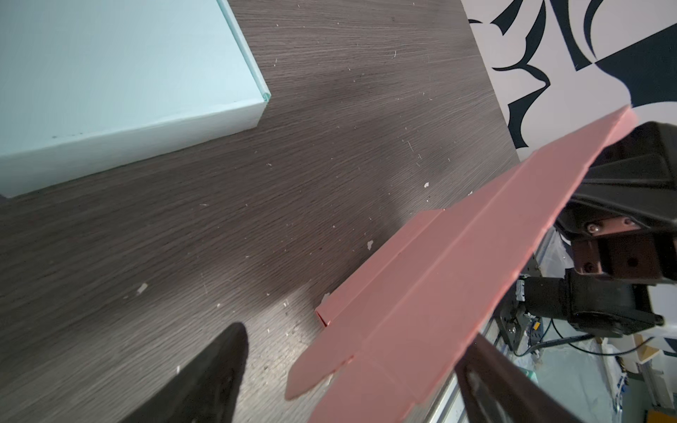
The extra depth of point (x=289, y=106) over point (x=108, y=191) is 86 mm.
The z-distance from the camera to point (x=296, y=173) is 228 mm.
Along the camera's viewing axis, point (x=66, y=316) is 132 mm out.
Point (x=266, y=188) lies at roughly 209 mm from the camera.
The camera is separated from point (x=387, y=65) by 340 mm.
